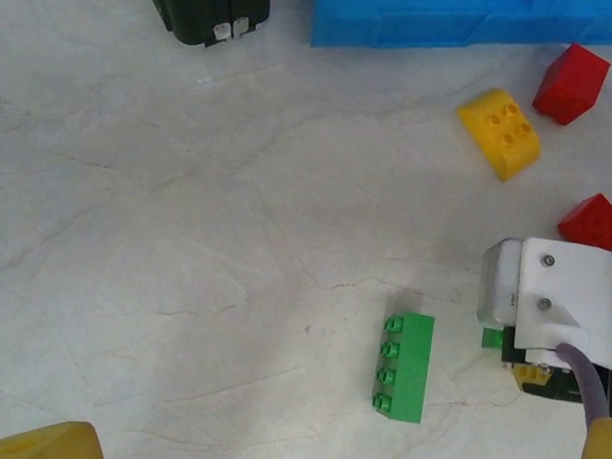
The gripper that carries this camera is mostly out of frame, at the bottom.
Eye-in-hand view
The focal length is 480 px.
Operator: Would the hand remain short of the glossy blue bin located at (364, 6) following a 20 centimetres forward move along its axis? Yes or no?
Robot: Yes
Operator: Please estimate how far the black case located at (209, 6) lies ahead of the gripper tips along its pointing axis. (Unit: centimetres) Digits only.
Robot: 24.7
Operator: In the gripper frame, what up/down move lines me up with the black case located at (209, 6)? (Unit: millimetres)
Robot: up 86
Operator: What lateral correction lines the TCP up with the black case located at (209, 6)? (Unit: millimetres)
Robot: left 74
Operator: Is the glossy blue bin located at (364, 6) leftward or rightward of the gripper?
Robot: right
